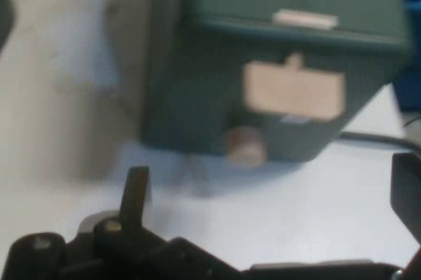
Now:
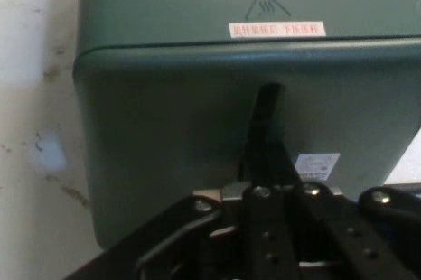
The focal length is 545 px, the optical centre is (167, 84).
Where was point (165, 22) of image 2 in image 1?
[238, 2]
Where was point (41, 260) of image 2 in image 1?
[99, 145]
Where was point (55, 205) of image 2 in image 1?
[110, 109]
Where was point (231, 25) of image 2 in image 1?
[278, 11]
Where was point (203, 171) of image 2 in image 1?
[235, 100]
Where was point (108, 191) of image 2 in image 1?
[167, 103]
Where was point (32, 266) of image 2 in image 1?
[92, 148]
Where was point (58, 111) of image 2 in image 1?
[115, 40]
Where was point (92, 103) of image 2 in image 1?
[182, 45]
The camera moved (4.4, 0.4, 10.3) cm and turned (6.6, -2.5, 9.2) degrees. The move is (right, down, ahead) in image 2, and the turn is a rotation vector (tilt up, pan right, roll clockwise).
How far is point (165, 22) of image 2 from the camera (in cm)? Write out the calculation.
Match in image 1: (238, 2)
Lens distortion: small
Without the rotation = (238, 2) rotated by (-6.6, 2.5, -9.2) degrees = (252, 53)
Shift in x = 252 − 165 = 87 px
Pixels from centre = 252 − 167 = 85 px
Depth = (focal length × move right − pixels from centre × move ahead) ÷ shift = (545 × 4.4 − 85 × 10.3) ÷ 87 = (2398 − 875.5) ÷ 87 = 1522.5 ÷ 87 = 17.5 cm
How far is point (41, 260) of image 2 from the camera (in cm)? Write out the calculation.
Match in image 1: (99, 145)
Lens distortion: small
Without the rotation = (99, 145) rotated by (-6.6, 2.5, -9.2) degrees = (138, 217)
Shift in x = 138 − 41 = 97 px
Pixels from centre = 138 − 167 = -29 px
Depth = (focal length × move right − pixels from centre × move ahead) ÷ shift = (545 × 4.4 − (-29) × 10.3) ÷ 97 = (2398 − (-298.7)) ÷ 97 = 2696.7 ÷ 97 = 27.8 cm
